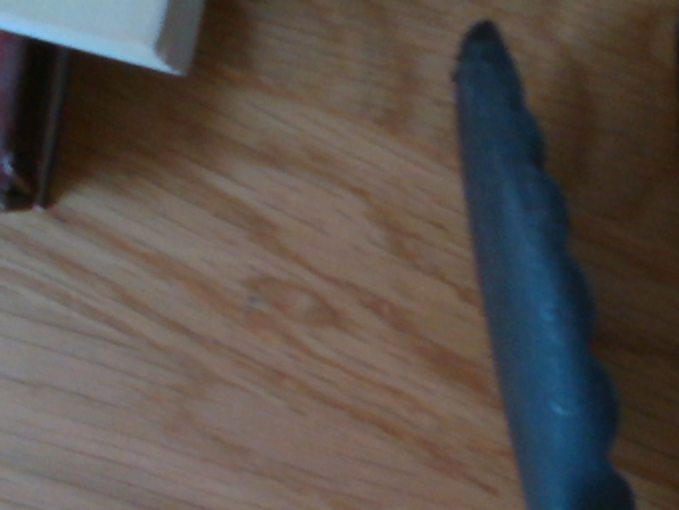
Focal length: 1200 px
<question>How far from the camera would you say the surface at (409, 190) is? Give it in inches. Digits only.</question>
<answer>7.9</answer>
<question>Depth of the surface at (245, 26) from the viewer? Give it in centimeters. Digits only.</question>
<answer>20.5</answer>
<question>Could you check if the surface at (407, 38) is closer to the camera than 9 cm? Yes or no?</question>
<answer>no</answer>
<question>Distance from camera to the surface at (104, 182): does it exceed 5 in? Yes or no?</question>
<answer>yes</answer>
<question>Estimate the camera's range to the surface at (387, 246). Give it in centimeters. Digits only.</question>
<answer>20.1</answer>
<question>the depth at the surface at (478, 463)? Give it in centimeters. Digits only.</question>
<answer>19.7</answer>
